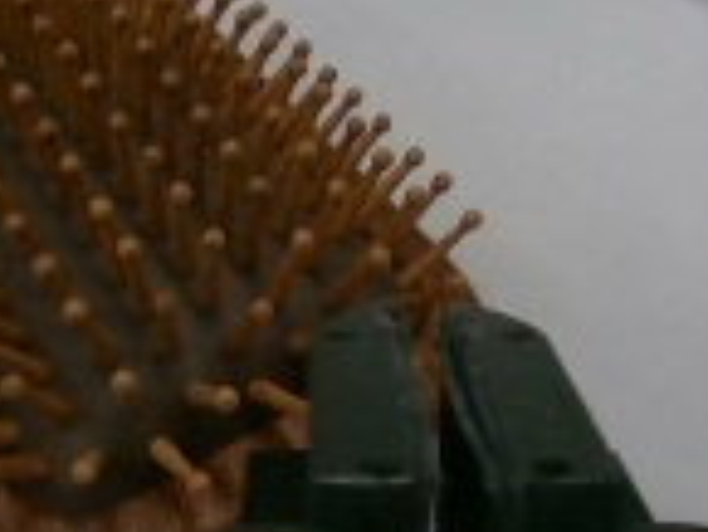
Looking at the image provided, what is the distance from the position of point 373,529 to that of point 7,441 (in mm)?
71

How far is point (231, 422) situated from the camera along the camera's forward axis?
0.434 feet

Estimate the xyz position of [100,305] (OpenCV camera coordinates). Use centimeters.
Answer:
(-3.6, 0.6, 14.8)

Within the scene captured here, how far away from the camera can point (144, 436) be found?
0.13 meters

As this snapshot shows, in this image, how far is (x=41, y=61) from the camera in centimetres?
18.6

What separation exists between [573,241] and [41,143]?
93 mm

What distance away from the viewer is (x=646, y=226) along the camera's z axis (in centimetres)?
19.5

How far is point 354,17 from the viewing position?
236 mm

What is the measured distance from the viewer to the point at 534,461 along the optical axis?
2.99 inches

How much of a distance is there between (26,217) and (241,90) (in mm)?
40

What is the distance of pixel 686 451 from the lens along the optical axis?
0.532 ft

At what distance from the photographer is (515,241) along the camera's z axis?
7.51 inches

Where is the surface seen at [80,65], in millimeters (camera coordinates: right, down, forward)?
(-47, -34, 184)

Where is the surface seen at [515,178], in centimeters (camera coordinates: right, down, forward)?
(3.0, -1.6, 20.2)

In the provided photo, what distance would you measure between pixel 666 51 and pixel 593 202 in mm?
53

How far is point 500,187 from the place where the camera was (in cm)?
20.1
